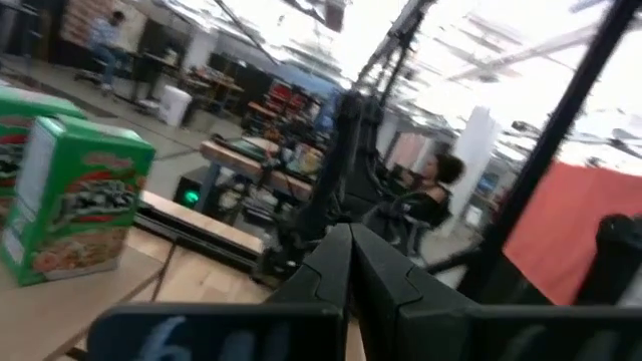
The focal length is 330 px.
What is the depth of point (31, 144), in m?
0.229
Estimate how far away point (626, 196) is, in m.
2.491
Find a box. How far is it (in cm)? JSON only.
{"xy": [87, 158], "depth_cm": 23.7}
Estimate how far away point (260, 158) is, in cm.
183.8
